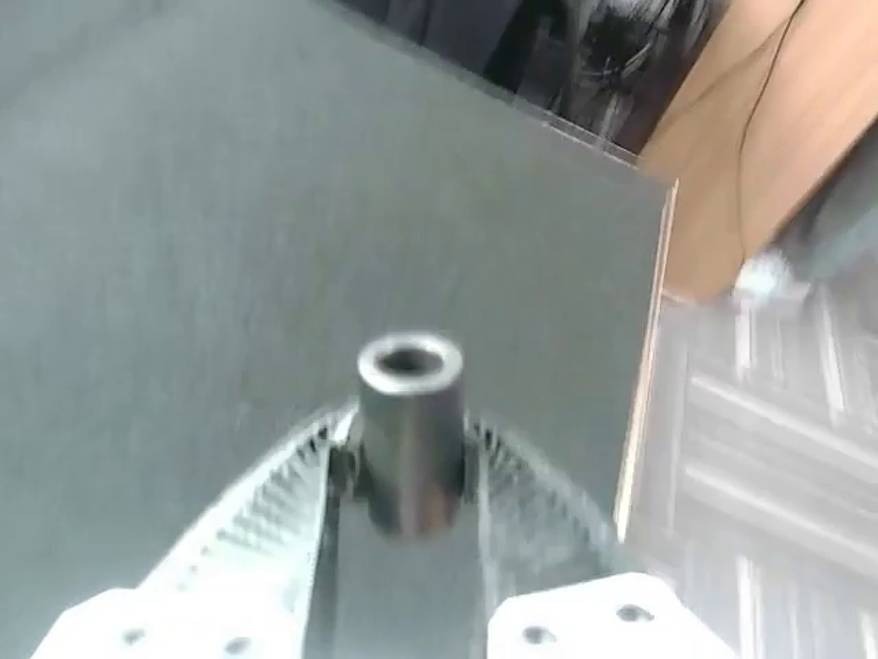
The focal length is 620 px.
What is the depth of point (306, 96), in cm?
33.6
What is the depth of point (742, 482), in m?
1.246
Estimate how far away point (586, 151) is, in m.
0.393
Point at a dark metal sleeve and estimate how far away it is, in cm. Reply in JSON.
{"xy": [409, 426], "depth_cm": 11.2}
